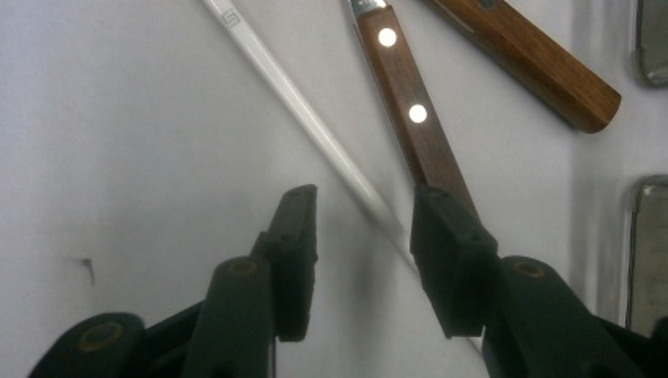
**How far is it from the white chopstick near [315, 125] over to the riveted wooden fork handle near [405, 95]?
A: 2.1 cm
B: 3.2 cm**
B

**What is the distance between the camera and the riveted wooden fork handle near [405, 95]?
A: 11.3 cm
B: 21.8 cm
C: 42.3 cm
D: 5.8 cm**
A

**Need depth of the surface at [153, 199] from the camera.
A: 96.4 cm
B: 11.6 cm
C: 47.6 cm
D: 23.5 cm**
B

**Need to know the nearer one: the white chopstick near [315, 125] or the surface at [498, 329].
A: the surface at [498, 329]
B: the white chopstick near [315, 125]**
A

